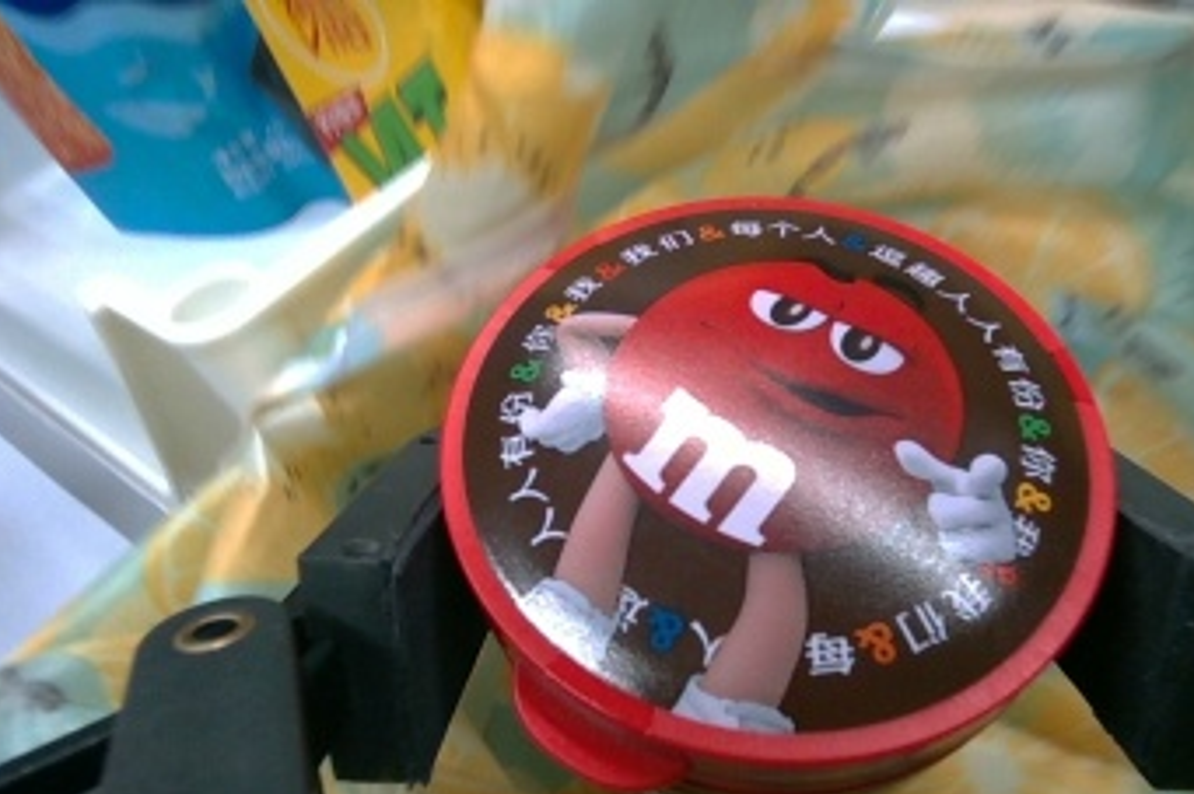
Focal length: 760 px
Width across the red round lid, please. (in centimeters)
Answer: 6.4
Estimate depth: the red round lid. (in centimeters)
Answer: 7.3
